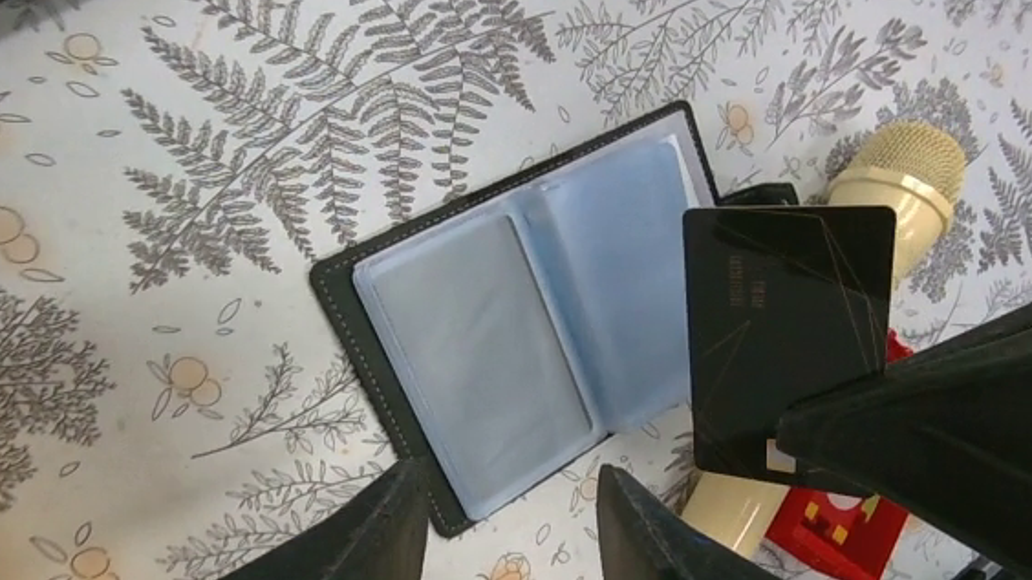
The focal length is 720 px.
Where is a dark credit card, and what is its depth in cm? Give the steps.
Position in the image: (785, 280)
Endpoints: (690, 351), (884, 351)
Size in pixels = 884 - 690 = 194 px
True size ≈ 5.3 cm
Depth = focal length · true size / size in pixels = 720 · 5.3 / 194 = 19.7 cm
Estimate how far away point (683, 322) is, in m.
0.274
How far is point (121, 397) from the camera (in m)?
0.204
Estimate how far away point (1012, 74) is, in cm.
36.3
